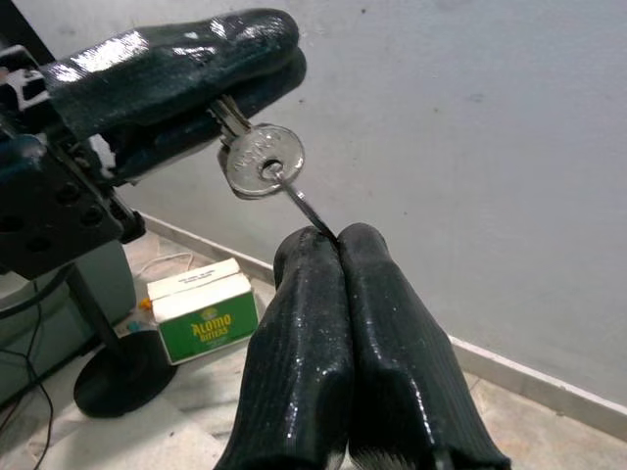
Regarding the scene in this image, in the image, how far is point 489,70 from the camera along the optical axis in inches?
25.97

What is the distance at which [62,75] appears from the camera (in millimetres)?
93

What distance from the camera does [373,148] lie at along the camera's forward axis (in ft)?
2.798

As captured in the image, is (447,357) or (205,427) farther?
(205,427)

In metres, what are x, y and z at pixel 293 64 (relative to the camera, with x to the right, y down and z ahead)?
(-0.006, -0.047, 0.113)

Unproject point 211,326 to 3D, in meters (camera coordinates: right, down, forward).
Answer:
(-0.272, 0.261, 1.049)

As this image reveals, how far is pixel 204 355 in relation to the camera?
1.088m

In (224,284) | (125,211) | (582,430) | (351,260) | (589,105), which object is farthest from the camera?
(224,284)

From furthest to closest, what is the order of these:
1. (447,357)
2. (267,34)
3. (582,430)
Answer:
1. (582,430)
2. (267,34)
3. (447,357)

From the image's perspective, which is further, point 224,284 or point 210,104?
point 224,284

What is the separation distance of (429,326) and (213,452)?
96.2 cm

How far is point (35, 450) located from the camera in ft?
3.054

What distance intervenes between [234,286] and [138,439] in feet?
1.368

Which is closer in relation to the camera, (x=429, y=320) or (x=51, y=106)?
(x=429, y=320)

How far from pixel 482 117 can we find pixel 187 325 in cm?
83.2

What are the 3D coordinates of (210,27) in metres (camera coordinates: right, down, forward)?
(-0.026, -0.051, 0.100)

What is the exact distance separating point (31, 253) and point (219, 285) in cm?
101.1

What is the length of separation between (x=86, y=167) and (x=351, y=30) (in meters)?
0.775

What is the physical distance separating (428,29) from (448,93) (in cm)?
11.4

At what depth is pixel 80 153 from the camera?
97mm

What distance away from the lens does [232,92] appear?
105mm

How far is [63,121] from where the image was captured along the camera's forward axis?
0.095 m

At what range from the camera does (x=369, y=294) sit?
67 millimetres
